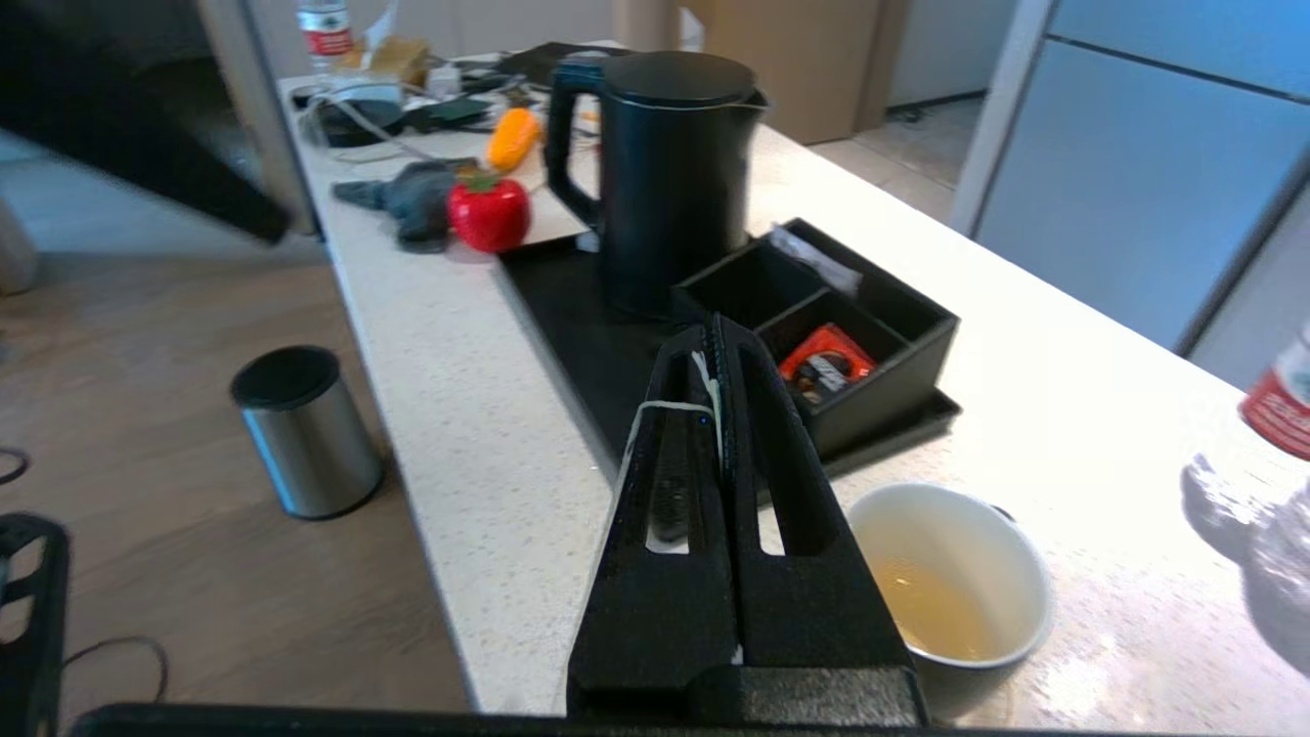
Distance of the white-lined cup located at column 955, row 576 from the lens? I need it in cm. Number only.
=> 31.2
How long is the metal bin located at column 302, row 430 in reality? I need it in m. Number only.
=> 0.392
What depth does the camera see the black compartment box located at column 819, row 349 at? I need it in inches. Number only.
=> 18.4
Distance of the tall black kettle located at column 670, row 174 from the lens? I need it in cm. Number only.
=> 50.3
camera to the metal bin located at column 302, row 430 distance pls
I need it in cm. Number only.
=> 135.2
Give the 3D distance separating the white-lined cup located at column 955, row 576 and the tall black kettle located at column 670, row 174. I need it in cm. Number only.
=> 34.0
